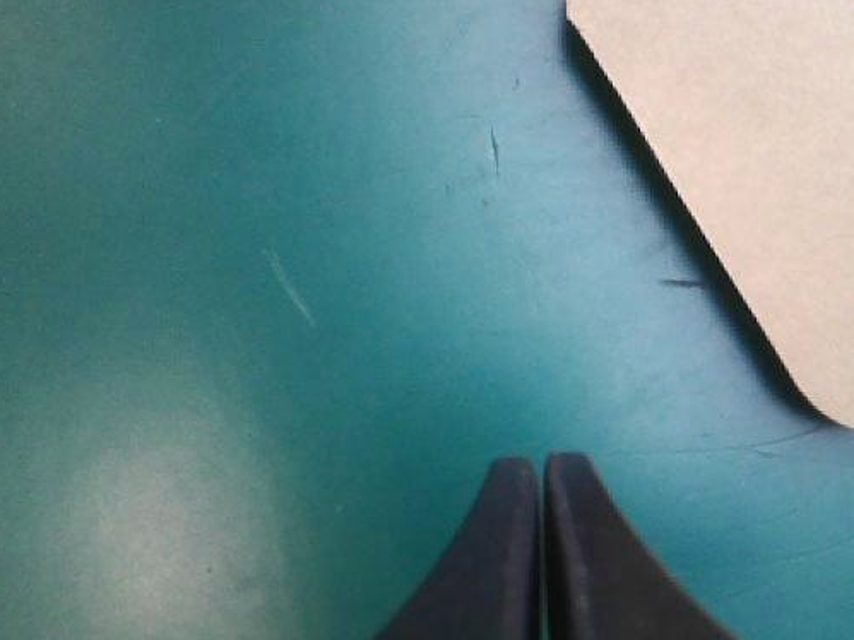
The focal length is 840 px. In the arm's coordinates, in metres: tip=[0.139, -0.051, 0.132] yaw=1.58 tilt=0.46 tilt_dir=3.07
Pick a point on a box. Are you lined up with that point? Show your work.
Box: pixel (846, 149)
Going straight down, the gripper lands at: (530, 474)
Error right in the picture: about 0.071 m
Error up in the picture: about 0.068 m
Picture right, in the arm's axes = (cos(yaw), sin(yaw)) = (cos(1.58), sin(1.58)) = (-0.009, 1.000)
Picture up, in the arm's axes = (-sin(yaw), cos(yaw)) = (-1.000, -0.009)
Move = error right * picture right + error up * picture up = 0.071 * (-0.009, 1.000) + 0.068 * (-1.000, -0.009) = (-0.069, 0.070) m
Goal = tip + move = (0.139, -0.051) + (-0.069, 0.070) = (0.070, 0.019) m
Length of the move = sqrt((-0.069)^2 + 0.070^2) = 0.098 m
Lined up (within 0.02 m)? 0.098 >= 0.02, so no
